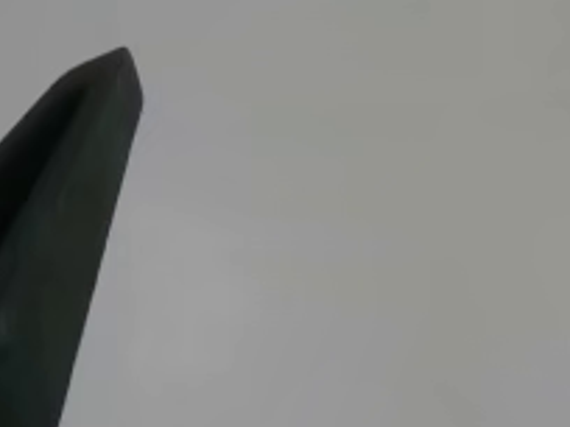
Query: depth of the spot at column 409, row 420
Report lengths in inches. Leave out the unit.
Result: 9.7
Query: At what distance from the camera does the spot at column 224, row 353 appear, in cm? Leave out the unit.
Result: 26.6
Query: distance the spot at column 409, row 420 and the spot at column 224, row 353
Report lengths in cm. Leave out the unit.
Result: 5.6
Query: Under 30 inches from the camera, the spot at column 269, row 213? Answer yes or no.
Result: yes
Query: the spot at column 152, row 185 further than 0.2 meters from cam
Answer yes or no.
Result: yes
